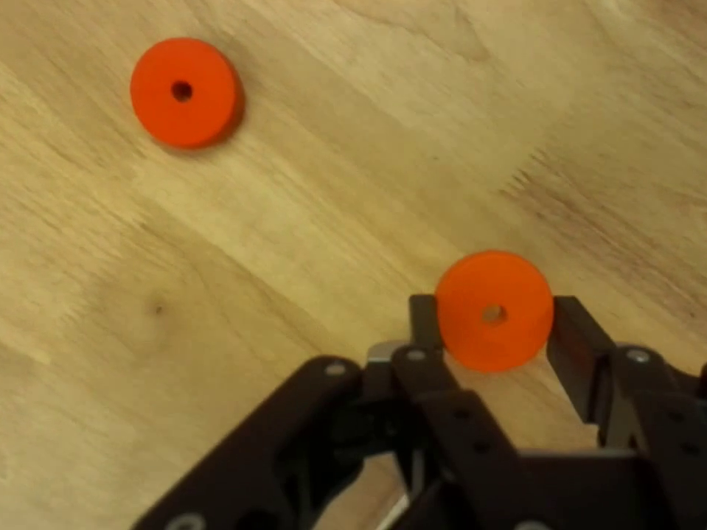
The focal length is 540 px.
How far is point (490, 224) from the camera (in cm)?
20.0
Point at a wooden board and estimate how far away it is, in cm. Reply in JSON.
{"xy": [616, 137], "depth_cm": 19.7}
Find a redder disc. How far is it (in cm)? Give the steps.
Location: (492, 292)
Edge pixels: (488, 251), (503, 370)
Size in pixels = √((503 - 488)² + (370 - 251)²) = 120 px
Actual size ≈ 3.7 cm
Depth = focal length · actual size / size in pixels = 540 · 3.7 / 120 = 16.6 cm
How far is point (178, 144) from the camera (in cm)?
18.5
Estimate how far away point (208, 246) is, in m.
0.20
